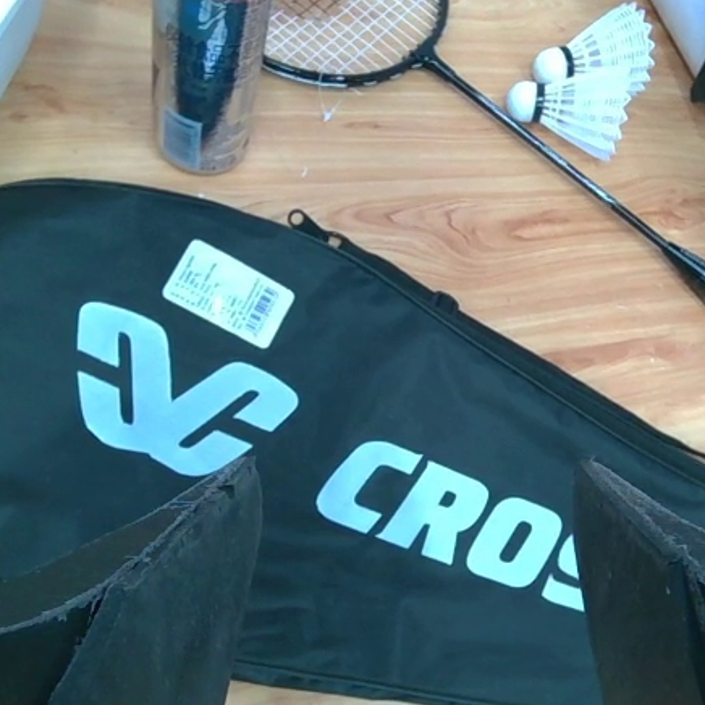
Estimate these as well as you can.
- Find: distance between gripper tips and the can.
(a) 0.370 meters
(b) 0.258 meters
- b
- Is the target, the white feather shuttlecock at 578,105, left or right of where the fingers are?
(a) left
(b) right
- b
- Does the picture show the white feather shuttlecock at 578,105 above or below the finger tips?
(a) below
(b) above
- b
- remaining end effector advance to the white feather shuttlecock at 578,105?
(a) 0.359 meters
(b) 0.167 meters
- a
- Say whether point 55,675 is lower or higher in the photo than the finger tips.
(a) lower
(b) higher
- a
